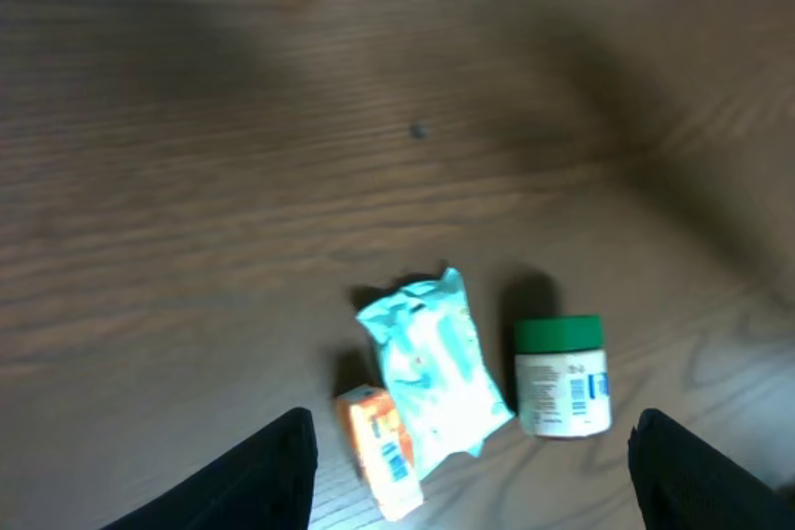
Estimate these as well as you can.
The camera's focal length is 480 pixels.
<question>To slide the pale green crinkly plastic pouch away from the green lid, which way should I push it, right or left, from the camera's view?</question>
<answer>left</answer>
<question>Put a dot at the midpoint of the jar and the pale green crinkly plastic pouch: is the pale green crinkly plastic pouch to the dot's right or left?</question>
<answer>left</answer>
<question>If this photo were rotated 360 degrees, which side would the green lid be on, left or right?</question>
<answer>right</answer>
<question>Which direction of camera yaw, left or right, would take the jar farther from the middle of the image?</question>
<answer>left</answer>
